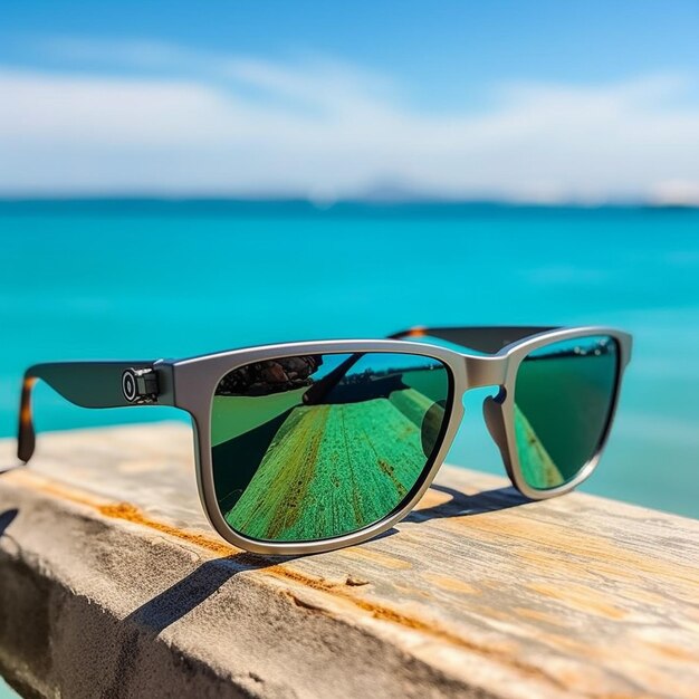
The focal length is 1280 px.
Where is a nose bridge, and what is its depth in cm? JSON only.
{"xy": [485, 371], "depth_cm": 31.0}
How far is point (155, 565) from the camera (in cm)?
26.5
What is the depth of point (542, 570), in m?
0.254
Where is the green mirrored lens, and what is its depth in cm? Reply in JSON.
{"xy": [323, 440], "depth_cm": 27.3}
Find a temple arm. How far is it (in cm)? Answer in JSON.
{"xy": [87, 390], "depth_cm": 28.5}
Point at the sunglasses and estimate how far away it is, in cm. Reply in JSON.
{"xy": [362, 421], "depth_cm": 28.1}
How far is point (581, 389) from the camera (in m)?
0.357
